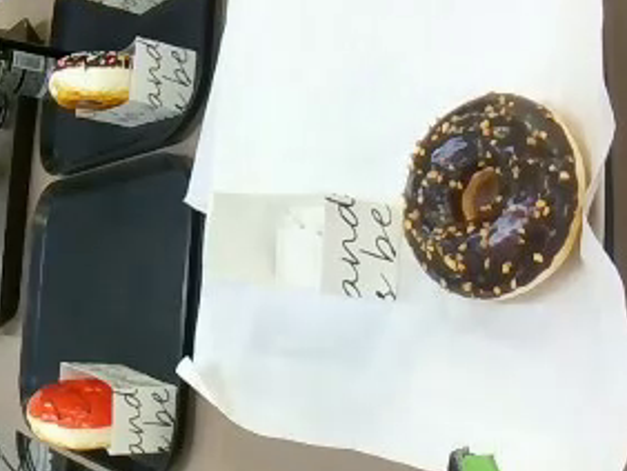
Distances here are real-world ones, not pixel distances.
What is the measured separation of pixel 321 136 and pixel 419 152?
0.112m

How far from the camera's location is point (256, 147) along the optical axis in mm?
505

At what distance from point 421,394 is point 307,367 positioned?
0.089 metres

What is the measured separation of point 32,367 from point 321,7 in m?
0.535

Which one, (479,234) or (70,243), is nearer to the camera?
(479,234)

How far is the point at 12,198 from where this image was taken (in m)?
0.908

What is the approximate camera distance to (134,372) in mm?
646

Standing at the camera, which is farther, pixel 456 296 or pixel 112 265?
pixel 112 265

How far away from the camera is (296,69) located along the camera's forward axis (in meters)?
0.496

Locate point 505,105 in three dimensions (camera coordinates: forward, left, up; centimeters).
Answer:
(34.7, -8.6, 5.7)

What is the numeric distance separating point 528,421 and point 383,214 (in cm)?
13.9

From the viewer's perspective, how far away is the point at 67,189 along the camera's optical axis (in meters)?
0.798

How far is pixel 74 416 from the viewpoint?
1.901 feet

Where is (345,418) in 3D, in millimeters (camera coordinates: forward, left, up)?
(421, -18, -97)

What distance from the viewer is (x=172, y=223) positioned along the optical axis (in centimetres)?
63.2

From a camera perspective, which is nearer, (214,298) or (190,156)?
(214,298)

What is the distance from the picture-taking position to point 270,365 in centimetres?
48.3
